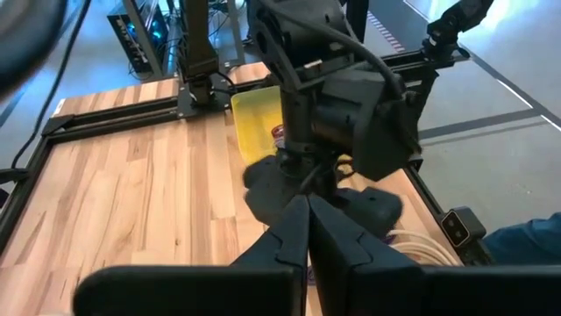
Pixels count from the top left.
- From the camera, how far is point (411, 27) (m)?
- 2.630 m.
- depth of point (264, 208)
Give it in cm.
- I'd say 26.0 cm.
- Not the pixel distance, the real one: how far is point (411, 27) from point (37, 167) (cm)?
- Best guess: 295.0 cm.
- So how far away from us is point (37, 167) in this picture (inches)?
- It's roughly 23.6 in from the lens.
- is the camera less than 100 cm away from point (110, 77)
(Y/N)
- N
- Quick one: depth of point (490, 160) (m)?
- Roughly 1.607 m from the viewpoint.
